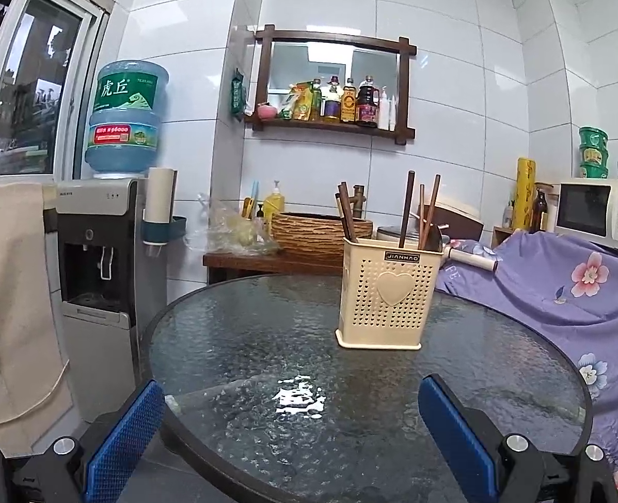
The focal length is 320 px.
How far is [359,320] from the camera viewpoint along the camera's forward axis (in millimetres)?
451

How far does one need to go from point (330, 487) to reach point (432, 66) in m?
1.730

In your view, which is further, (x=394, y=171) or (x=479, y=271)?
(x=394, y=171)

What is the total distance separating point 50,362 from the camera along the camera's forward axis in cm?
77.9

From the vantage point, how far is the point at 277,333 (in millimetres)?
489

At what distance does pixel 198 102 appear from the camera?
40.15 inches

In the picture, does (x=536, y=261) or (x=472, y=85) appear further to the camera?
(x=472, y=85)

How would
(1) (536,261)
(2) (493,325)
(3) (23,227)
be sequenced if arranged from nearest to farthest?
(2) (493,325) < (3) (23,227) < (1) (536,261)

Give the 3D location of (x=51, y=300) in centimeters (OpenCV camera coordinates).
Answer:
(-88.4, 14.0, 81.8)

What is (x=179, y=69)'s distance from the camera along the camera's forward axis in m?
0.996

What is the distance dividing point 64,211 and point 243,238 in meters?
0.646

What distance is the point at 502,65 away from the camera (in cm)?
130.5

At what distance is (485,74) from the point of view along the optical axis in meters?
1.324

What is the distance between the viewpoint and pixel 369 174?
144.6 centimetres

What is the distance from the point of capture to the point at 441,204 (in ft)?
4.015

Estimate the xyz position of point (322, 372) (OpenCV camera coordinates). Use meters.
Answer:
(0.018, 0.153, 0.383)

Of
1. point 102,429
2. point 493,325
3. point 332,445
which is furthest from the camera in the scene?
point 493,325

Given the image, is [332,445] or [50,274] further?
[50,274]

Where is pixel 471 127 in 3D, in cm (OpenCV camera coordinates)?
(83.0, -65.2, 138.3)

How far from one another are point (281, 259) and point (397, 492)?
2.976 feet

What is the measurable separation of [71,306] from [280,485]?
101.8 cm

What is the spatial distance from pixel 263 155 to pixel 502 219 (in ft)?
4.134

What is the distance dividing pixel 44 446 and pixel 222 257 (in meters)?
0.994
